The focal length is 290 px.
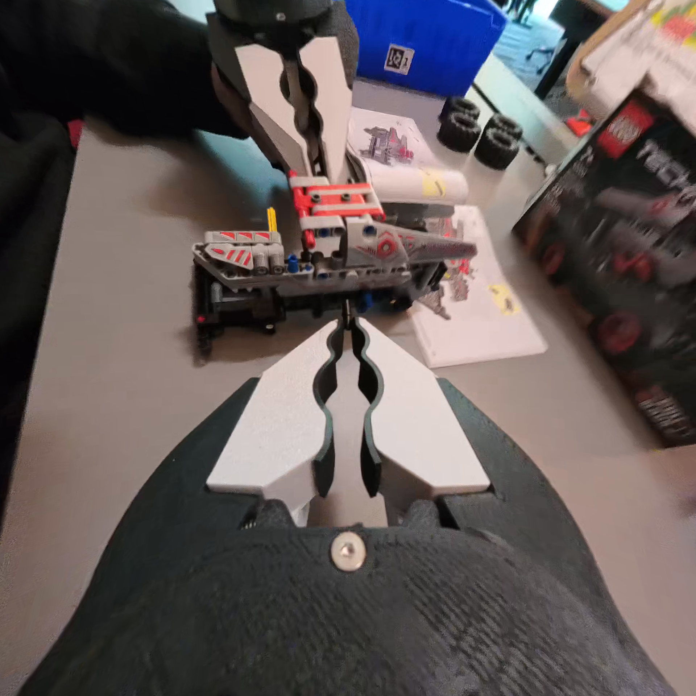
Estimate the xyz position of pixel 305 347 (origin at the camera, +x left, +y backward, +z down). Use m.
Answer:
(0.016, -0.109, 0.000)

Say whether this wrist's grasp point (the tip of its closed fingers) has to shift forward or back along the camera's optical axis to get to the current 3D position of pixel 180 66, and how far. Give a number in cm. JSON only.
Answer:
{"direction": "forward", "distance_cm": 8.6}

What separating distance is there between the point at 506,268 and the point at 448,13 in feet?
1.273

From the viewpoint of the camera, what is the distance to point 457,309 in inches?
10.51

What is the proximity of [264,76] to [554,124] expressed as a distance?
662 millimetres

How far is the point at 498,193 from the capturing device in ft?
1.269

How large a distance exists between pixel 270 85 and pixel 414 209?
112 millimetres

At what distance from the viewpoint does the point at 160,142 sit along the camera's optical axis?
0.911ft

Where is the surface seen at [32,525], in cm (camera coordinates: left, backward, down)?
(14.5, -13.4, 8.1)

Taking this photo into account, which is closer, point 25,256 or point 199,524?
point 199,524

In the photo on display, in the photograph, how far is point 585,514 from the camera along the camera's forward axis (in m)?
0.203

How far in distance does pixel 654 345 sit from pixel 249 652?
0.340 metres

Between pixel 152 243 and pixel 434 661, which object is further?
pixel 152 243

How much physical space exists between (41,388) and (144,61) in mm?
263

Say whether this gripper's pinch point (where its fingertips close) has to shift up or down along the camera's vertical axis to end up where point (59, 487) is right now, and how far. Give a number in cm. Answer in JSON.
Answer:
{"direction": "down", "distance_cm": 8.3}

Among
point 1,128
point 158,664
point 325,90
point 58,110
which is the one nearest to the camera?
point 158,664

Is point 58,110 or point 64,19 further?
point 58,110

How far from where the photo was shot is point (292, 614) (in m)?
0.043

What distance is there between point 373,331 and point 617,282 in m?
0.275

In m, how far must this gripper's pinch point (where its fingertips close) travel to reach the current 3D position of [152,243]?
0.177

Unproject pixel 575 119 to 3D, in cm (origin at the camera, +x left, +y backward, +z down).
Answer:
(-167.7, -215.6, -169.1)

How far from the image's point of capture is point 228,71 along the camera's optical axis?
0.566 feet

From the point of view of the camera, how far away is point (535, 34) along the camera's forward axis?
397.6 cm

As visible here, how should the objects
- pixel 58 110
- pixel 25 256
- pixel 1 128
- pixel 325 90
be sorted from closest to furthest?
1. pixel 325 90
2. pixel 25 256
3. pixel 1 128
4. pixel 58 110

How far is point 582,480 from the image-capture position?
21.5 cm

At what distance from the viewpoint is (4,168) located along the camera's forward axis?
7.89 inches

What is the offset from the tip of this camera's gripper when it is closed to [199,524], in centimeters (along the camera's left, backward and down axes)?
(2.9, 9.6, 4.9)
